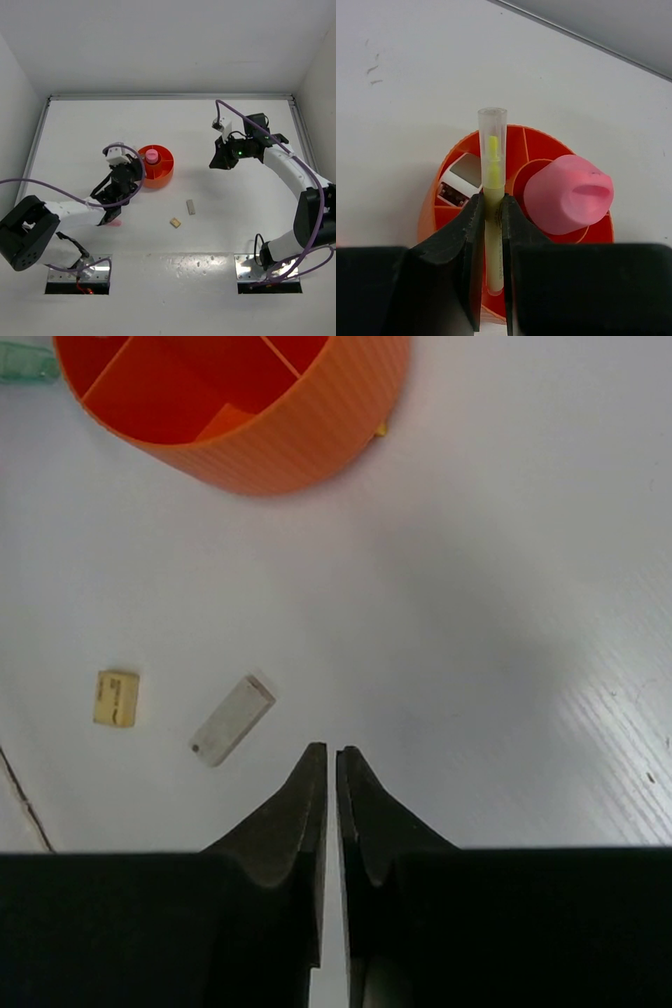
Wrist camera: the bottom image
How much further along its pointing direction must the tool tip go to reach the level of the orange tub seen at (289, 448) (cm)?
approx. 13.8 cm
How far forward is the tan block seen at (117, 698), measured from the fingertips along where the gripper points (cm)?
approx. 12.8 cm
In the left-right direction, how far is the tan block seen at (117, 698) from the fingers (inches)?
left by 5.1 in
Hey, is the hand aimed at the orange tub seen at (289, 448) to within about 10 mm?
no
